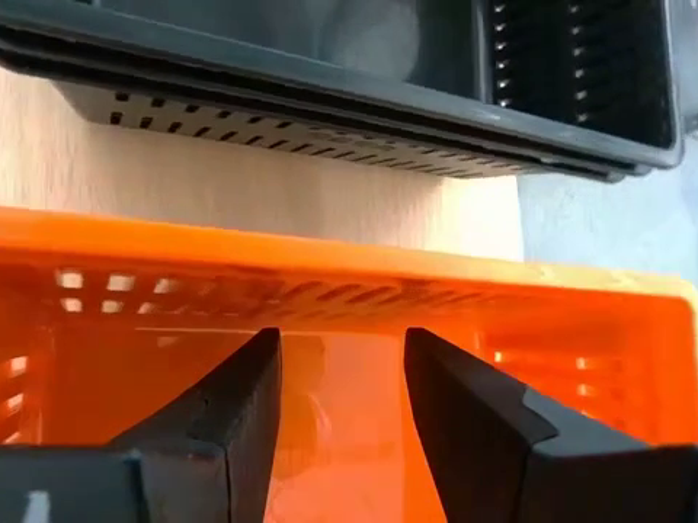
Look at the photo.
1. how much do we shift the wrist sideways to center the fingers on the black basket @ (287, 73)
1.4 cm to the left
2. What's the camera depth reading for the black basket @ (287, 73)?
8.2 cm
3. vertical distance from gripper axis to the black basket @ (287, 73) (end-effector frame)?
5.8 cm up
